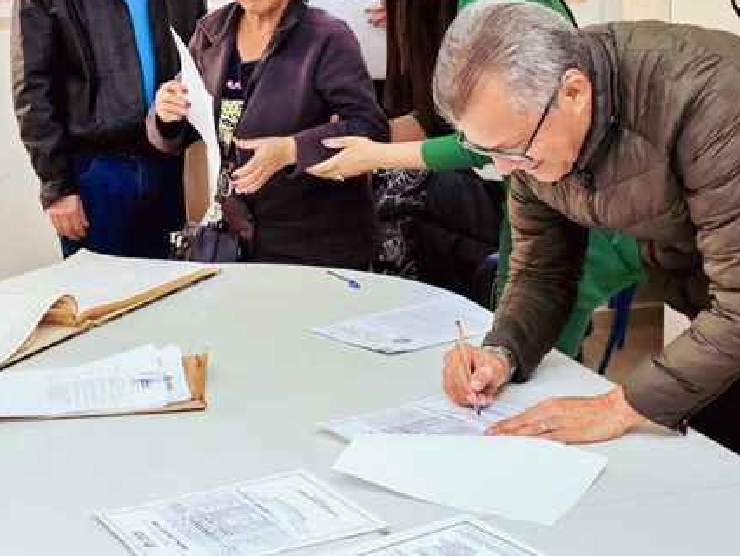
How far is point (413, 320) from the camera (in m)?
2.252
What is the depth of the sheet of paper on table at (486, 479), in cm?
161.1
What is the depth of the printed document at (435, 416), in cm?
181.7
